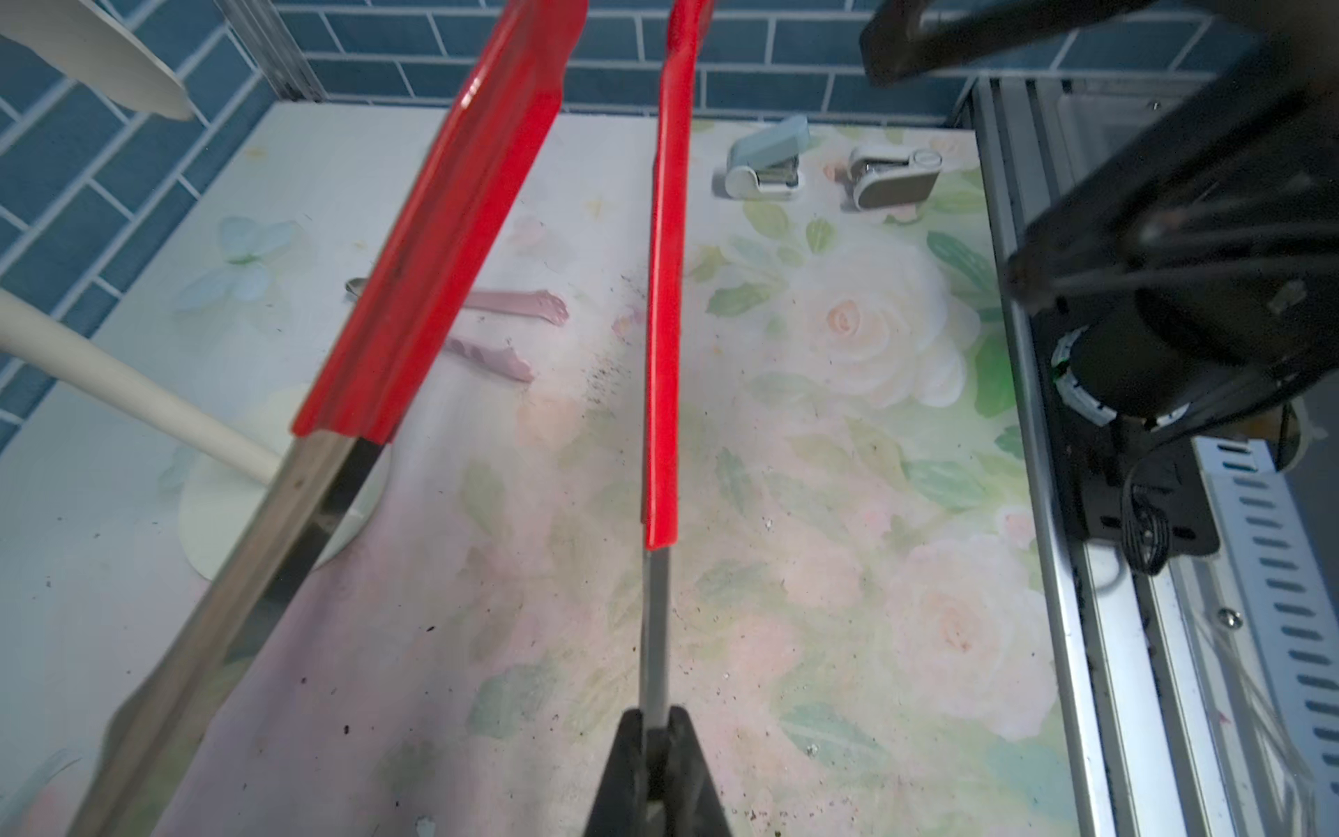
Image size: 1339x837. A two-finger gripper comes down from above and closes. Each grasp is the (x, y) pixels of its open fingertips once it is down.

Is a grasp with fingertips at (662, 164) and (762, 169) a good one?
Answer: No

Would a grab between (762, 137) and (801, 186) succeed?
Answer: Yes

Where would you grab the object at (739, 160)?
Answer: [[716, 162], [817, 164]]

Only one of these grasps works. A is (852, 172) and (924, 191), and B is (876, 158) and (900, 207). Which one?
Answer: B

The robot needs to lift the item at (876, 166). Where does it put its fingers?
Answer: [[831, 176], [944, 193]]

